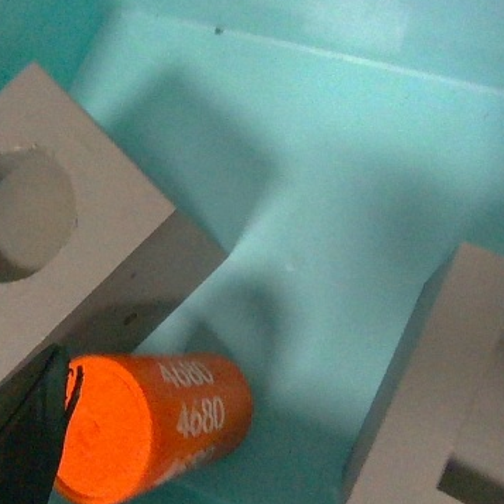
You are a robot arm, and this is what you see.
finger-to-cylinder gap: 7.7 centimeters
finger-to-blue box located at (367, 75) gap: 21.4 centimeters
